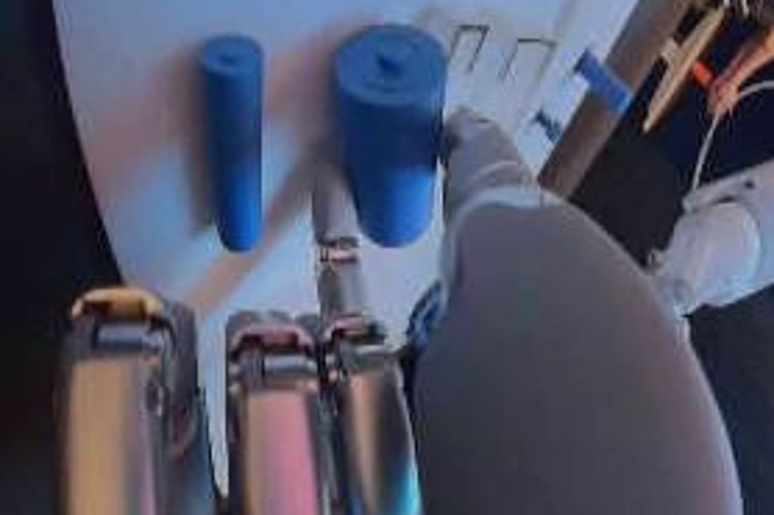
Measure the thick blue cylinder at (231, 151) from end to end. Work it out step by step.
Physical size ≈ 4.7 cm
Edge pixels: (231, 37), (231, 246)
Size in the image = 246 - 37 = 209 px
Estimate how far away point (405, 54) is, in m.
0.106
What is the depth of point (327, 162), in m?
0.133
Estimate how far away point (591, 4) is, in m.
0.212
